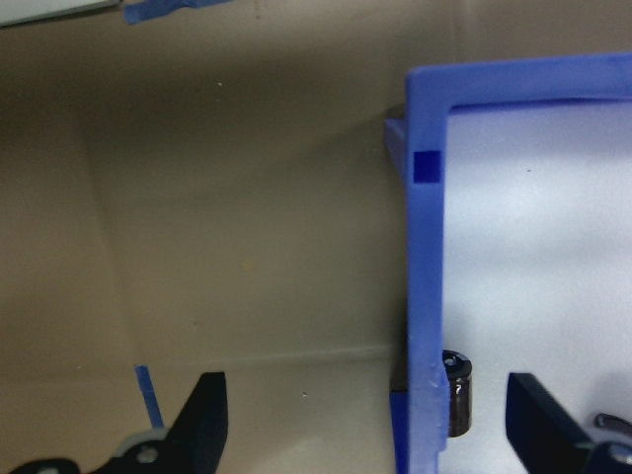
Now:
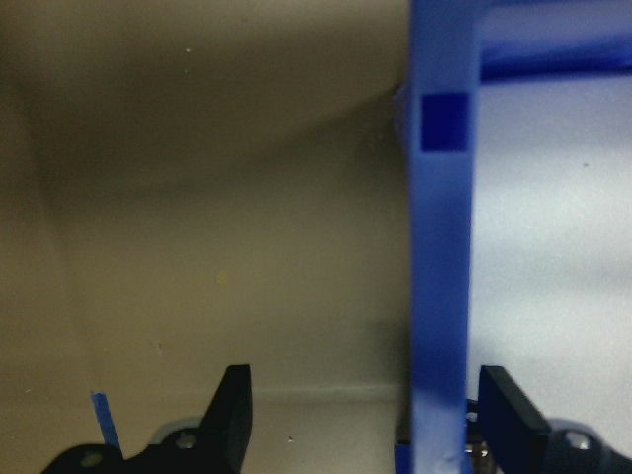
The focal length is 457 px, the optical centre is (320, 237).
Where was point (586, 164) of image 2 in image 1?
[529, 170]
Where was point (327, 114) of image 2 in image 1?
[332, 132]
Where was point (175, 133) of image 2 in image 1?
[209, 149]
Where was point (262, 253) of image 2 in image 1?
[281, 243]
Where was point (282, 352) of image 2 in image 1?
[298, 322]
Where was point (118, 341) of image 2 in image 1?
[159, 320]
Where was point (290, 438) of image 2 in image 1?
[304, 394]
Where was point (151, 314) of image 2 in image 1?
[188, 297]
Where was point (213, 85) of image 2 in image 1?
[241, 110]
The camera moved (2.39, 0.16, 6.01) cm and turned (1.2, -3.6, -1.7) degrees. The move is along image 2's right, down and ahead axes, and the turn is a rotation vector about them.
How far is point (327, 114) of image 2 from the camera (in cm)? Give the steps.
In image 1: (332, 132)
Lens distortion: small
Corrected for the turn = (332, 132) rotated by (-1.2, 3.6, 1.7) degrees = (364, 142)
Disparity in x = 364 - 327 = 37 px
Pixels from centre = 364 - 320 = 44 px
Depth = (focal length · move right - pixels from centre · move ahead) / disparity = (457 · 2.39 - 44 · 6.01) / 37 = (1092.23 - 264.44) / 37 = 827.79 / 37 = 22.4 cm
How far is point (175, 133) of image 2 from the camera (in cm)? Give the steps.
In image 1: (209, 149)
Lens distortion: small
Corrected for the turn = (209, 149) rotated by (-1.2, 3.6, 1.7) degrees = (242, 157)
Disparity in x = 242 - 175 = 67 px
Pixels from centre = 242 - 320 = -78 px
Depth = (focal length · move right - pixels from centre · move ahead) / disparity = (457 · 2.39 - (-78) · 6.01) / 67 = (1092.23 - (-468.78)) / 67 = 1561.01 / 67 = 23.3 cm
